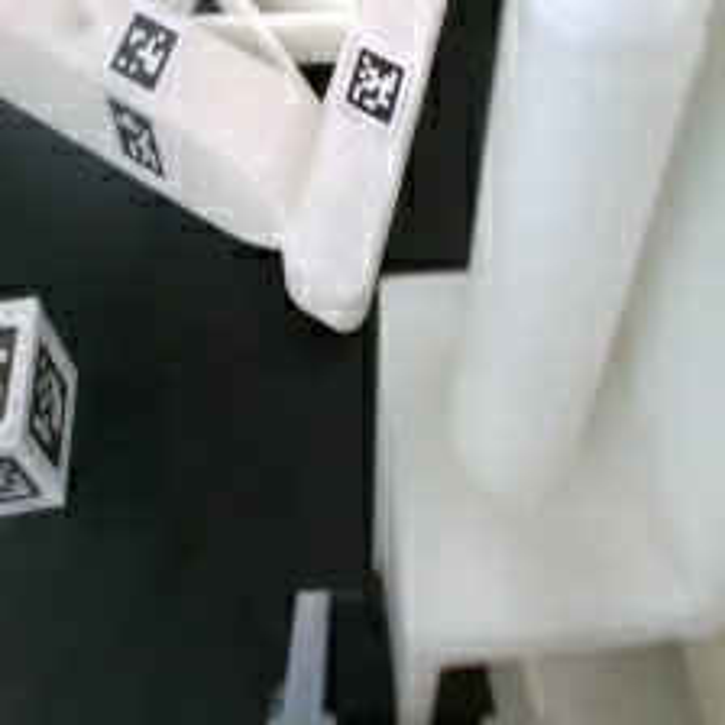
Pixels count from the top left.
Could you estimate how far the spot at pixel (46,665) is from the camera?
16.7 centimeters.
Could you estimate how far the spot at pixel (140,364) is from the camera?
19.9 centimeters.
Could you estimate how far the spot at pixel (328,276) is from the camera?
19.0 centimeters.
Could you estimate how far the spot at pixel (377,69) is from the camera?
21.8 centimeters.
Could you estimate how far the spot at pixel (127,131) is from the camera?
21.0 centimeters.
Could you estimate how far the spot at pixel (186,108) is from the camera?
19.8 centimeters.
